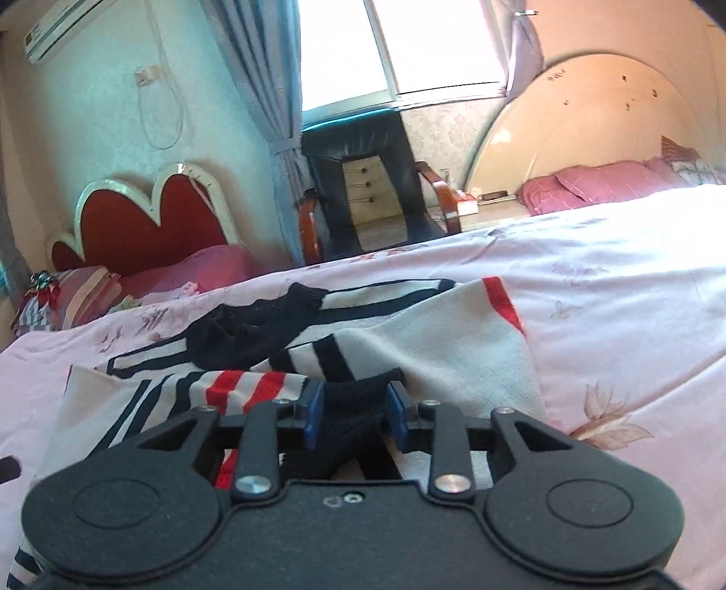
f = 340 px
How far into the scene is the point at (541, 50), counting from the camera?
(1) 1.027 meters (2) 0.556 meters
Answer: 1
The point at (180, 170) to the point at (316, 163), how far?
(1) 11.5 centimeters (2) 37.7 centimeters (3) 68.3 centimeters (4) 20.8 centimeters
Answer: 3
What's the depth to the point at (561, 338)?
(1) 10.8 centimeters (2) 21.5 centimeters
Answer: 2
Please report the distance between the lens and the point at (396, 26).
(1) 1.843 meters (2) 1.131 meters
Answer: 2
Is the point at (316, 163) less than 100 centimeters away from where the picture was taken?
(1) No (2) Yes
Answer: 1
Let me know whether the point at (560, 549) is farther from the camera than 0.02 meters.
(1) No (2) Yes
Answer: 2
